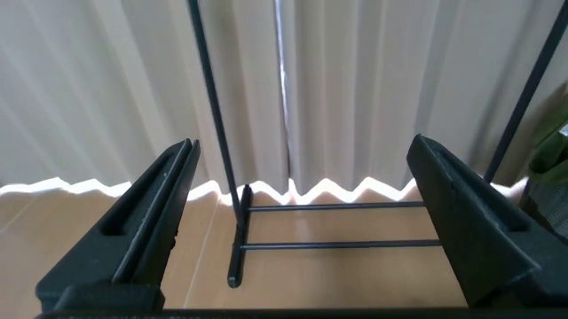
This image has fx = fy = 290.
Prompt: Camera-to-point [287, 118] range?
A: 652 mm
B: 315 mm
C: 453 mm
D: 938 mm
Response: D

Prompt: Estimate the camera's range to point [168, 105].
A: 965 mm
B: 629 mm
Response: A

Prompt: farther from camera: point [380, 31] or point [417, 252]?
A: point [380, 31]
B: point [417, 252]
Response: B

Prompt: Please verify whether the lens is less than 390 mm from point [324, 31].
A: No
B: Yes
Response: A

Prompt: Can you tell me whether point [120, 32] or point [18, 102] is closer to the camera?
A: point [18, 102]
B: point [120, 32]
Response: B

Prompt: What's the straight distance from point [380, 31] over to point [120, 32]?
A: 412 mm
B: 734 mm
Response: B

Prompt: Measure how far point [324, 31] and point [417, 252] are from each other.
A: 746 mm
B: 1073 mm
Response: A

